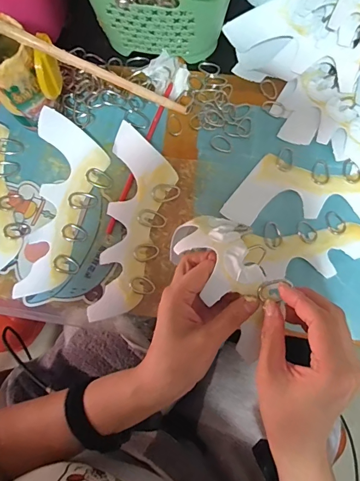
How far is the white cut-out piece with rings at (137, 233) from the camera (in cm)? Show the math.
Opposite edges: (126, 121), (94, 321)
True size ≈ 23.9 cm
Apparent size = sqrt((126 - 94)^2 + (321 - 121)^2) = 203 px
Focal length ≈ 370 px
Depth = focal length * true size / apparent size = 370 * 23.9 / 203 = 43.6 cm
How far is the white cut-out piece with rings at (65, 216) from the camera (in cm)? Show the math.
Opposite edges: (46, 106), (17, 299)
True size ≈ 23.1 cm
Apparent size = sqrt((46 - 17)^2 + (299 - 106)^2) = 195 px
Depth = focal length * true size / apparent size = 370 * 23.1 / 195 = 43.8 cm
